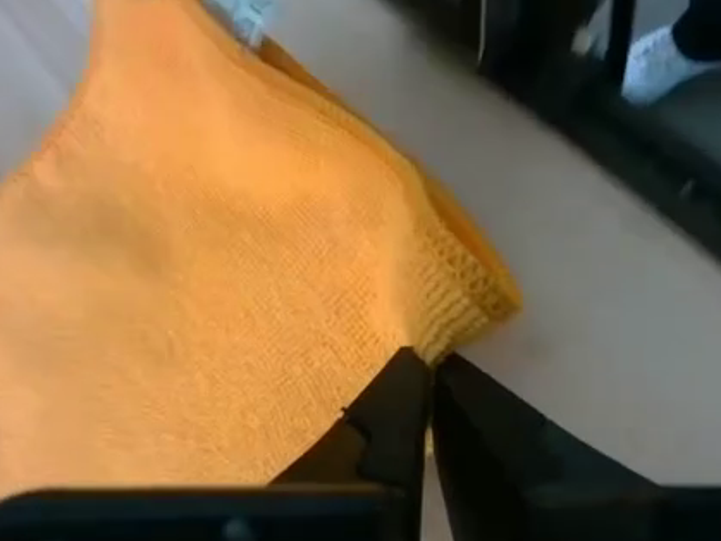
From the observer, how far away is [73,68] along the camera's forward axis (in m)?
0.194

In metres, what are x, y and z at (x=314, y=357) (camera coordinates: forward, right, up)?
(0.135, -0.011, -0.021)

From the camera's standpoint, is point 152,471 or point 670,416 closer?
point 670,416

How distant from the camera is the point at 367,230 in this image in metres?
0.132

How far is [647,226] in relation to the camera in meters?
0.131

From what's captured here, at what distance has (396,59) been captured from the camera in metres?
0.161

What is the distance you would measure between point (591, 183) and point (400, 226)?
0.053 meters

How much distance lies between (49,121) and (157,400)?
108 mm

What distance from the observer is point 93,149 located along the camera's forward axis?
177 millimetres

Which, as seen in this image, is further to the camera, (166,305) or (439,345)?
(166,305)

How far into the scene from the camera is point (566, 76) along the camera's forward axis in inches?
5.59

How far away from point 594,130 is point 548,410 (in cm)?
7.1

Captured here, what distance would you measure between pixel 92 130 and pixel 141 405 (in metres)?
0.090

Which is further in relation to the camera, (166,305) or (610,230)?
(166,305)

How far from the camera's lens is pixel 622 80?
5.51 inches

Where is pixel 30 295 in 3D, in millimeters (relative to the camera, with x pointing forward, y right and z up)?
(168, -99, -8)

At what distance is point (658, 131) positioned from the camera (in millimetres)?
135

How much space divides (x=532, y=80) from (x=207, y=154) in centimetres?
9.1

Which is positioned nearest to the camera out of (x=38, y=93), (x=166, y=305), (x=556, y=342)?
(x=556, y=342)

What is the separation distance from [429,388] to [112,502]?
0.194 feet

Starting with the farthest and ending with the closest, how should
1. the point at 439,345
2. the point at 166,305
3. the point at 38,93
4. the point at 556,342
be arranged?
the point at 38,93, the point at 166,305, the point at 556,342, the point at 439,345

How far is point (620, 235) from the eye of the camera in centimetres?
13.2

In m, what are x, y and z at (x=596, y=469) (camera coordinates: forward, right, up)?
(0.060, 0.026, -0.022)
